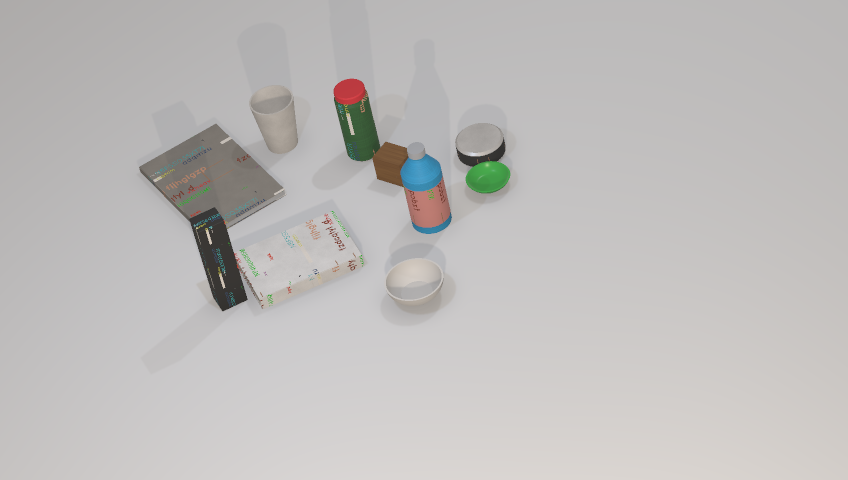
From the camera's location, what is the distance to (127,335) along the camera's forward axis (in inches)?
194.74

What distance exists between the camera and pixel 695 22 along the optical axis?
208.01 inches

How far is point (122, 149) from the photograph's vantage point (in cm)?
529.5

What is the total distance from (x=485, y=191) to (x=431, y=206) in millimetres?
118

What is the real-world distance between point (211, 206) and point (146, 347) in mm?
329

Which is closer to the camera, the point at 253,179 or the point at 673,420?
the point at 673,420

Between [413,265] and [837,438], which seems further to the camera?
[413,265]

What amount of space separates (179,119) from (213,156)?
14.7cm

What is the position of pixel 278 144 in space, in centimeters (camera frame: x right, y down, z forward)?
(-25.8, -16.9, 519.5)

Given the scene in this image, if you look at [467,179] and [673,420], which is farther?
[467,179]

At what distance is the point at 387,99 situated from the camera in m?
5.272

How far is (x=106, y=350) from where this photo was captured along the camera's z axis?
16.171ft

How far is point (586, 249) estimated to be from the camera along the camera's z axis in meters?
4.911

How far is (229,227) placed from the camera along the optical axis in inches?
200.65

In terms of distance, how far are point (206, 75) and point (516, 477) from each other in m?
1.202

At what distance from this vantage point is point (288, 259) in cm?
497.7

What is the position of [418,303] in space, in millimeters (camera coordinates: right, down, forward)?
(-9, 105, 4851)

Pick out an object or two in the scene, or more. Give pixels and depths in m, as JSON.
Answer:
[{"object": "bowl", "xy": [414, 281], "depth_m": 4.919}, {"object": "cup", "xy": [275, 117], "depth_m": 5.141}]
